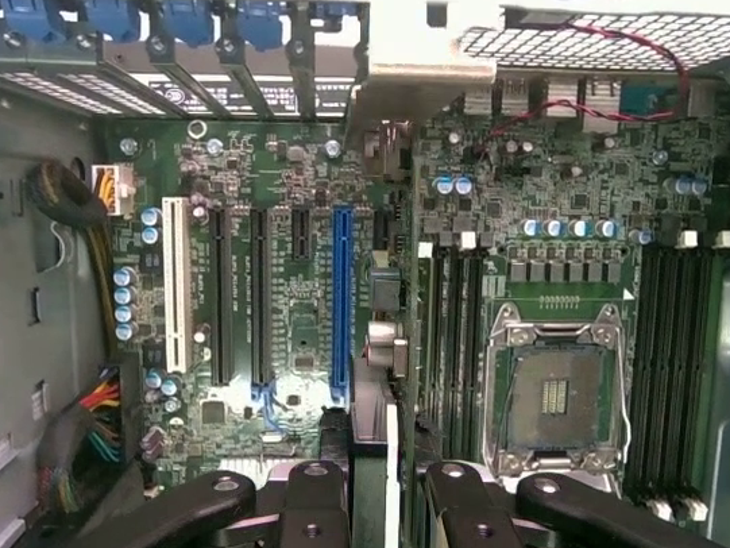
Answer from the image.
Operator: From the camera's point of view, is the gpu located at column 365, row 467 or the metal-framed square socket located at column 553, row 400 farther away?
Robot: metal-framed square socket
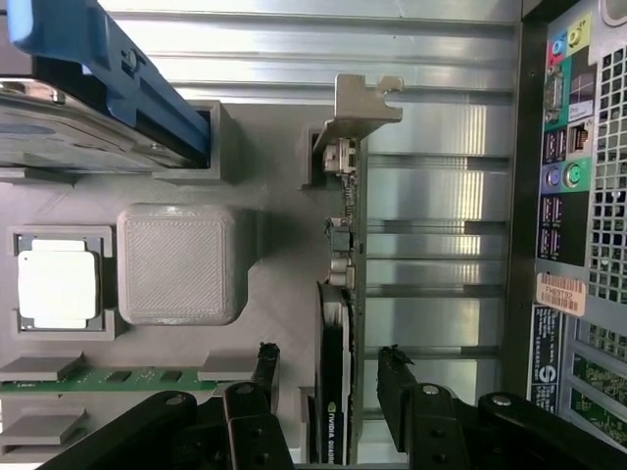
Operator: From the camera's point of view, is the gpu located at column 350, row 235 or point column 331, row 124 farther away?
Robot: gpu located at column 350, row 235
